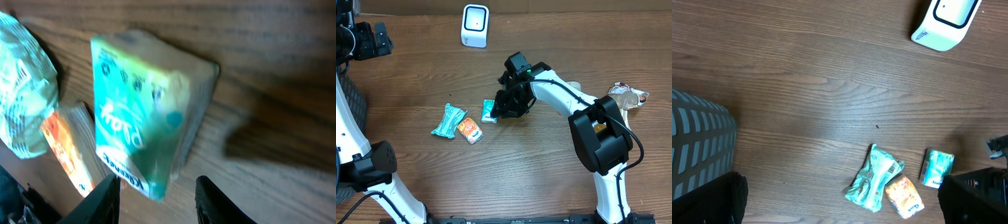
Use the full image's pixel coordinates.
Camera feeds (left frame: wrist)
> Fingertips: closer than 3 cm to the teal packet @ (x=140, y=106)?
Nope.
